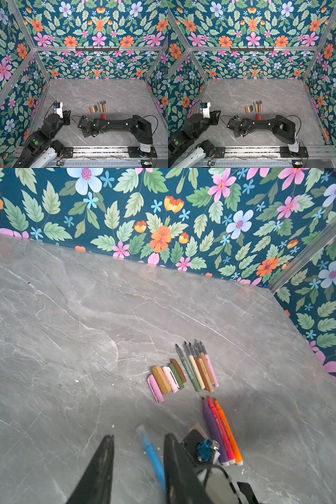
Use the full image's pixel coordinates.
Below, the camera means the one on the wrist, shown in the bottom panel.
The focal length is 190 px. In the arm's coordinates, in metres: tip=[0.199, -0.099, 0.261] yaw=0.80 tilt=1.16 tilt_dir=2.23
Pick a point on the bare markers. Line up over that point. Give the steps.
Bare markers: at (198, 369)
Where the gripper would land: (88, 482)
Error right in the image ≈ 0.229 m
Error up in the image ≈ 0.210 m
Image right, in the arm's axes = (cos(yaw), sin(yaw)) = (cos(0.80), sin(0.80)) = (0.697, 0.717)
Image up, in the arm's axes = (-sin(yaw), cos(yaw)) = (-0.717, 0.697)
Move = error right × image right + error up × image up = 0.229 × (0.697, 0.717) + 0.210 × (-0.717, 0.697) = (0.009, 0.311) m
Target = tip + move = (0.199, -0.099) + (0.009, 0.311) = (0.208, 0.212) m
Length of the move = √(0.009² + 0.311²) = 0.311 m
Lined up before moving (within 0.02 m)? 0.311 ≥ 0.02, so no
